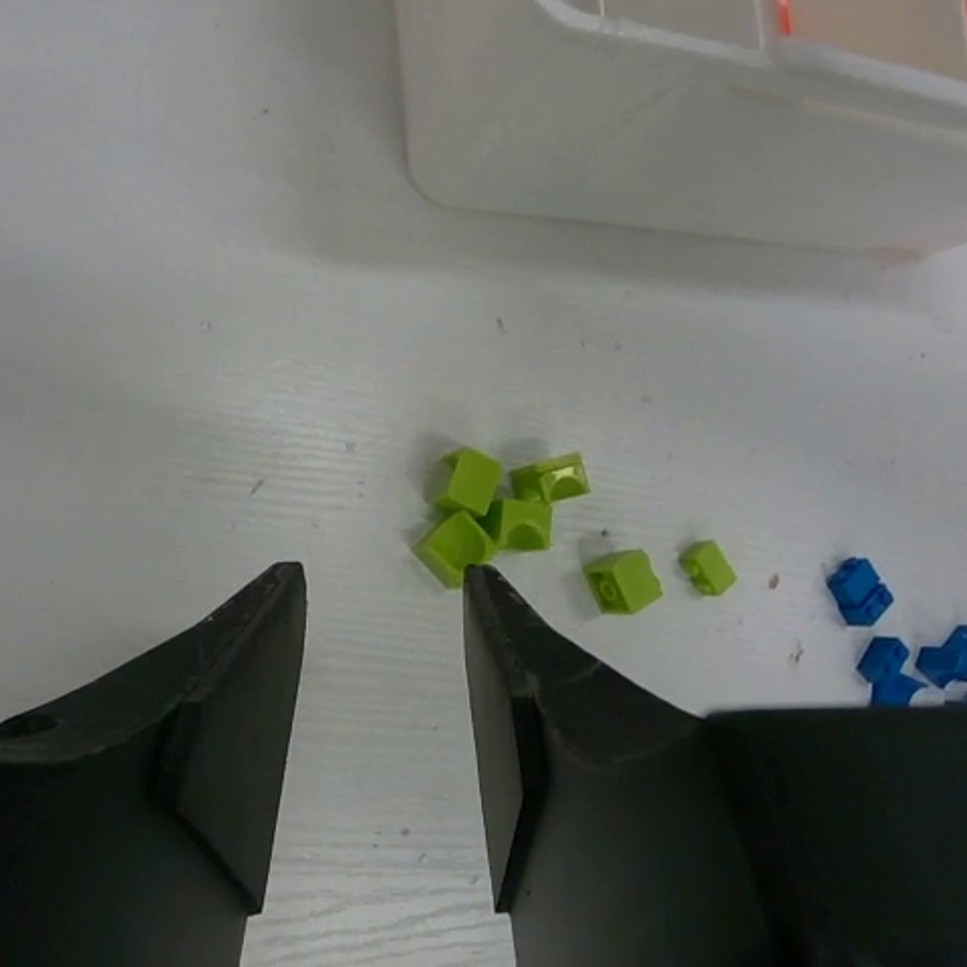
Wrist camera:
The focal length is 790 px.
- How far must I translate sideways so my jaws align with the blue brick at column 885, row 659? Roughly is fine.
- right: 7 inches
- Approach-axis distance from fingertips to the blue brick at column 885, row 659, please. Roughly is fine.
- 2 inches
